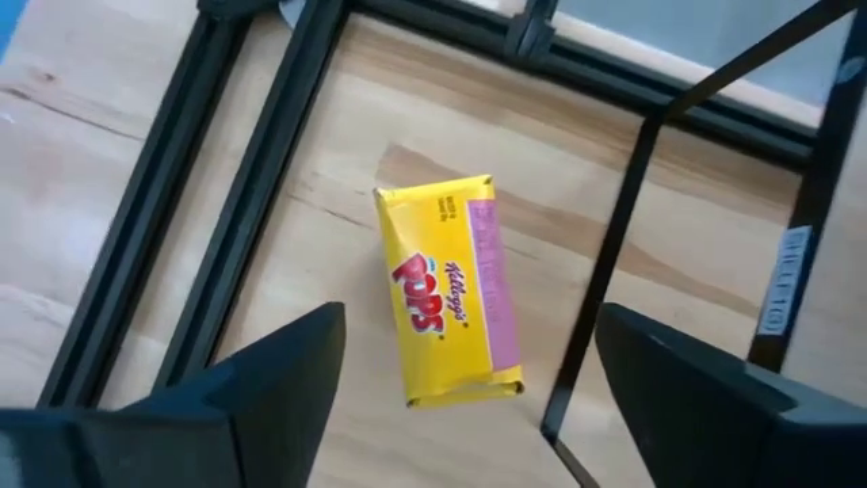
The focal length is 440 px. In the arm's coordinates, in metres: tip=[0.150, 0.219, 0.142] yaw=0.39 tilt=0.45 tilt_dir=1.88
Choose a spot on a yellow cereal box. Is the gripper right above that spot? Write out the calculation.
Yellow cereal box: at (438, 217)
Spot straight below the gripper: (464, 317)
Gap right in the image ≈ -0.008 m
Gap up in the image ≈ 0.033 m
Image right, in the arm's axes = (cos(yaw), sin(yaw)) = (cos(0.39), sin(0.39)) = (0.925, 0.380)
Image up, in the arm's axes = (-sin(yaw), cos(yaw)) = (-0.380, 0.925)
Move = gap right * image right + gap up * image up = -0.008 * (0.925, 0.380) + 0.033 * (-0.380, 0.925) = (-0.020, 0.027) m
New position = tip + move = (0.150, 0.219) + (-0.020, 0.027) = (0.130, 0.246) m
Distance to move = sqrt((-0.020)^2 + 0.027^2) = 0.034 m
Lined up (within 0.02 m)? 0.034 >= 0.02, so no
